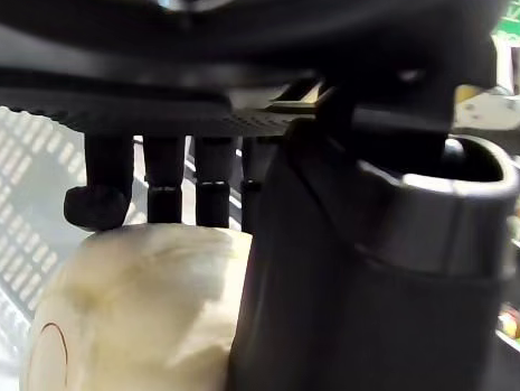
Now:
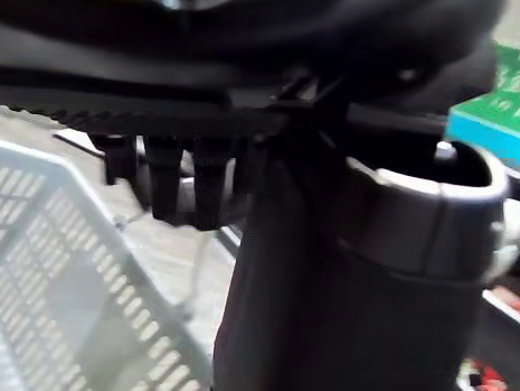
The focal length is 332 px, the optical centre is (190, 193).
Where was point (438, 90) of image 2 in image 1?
on the gripper
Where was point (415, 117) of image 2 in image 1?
on the gripper
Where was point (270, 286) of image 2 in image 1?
on the gripper
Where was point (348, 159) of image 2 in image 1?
on the gripper
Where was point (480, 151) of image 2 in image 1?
on the gripper
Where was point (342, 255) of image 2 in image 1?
on the gripper
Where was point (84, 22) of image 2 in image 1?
on the gripper
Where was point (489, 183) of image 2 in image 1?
on the gripper
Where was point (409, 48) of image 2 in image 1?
on the gripper
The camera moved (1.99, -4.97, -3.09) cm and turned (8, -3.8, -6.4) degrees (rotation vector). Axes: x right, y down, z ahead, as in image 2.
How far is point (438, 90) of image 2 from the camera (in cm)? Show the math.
In image 1: it moves with the camera, so can't triangulate
Depth by eye ≈ 5.3 cm
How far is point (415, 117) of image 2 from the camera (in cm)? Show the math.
In image 1: it moves with the camera, so can't triangulate
Depth by eye ≈ 5.2 cm
